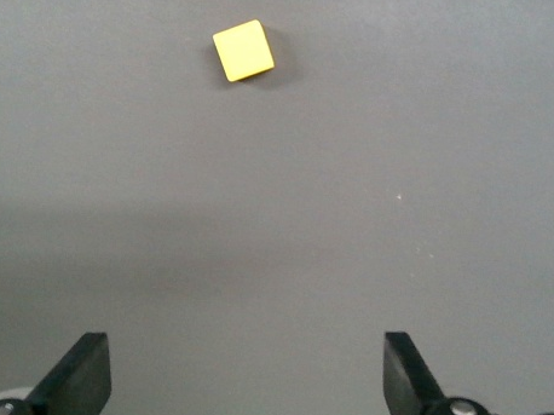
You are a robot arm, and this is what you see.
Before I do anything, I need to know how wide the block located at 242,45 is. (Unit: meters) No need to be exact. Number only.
0.05
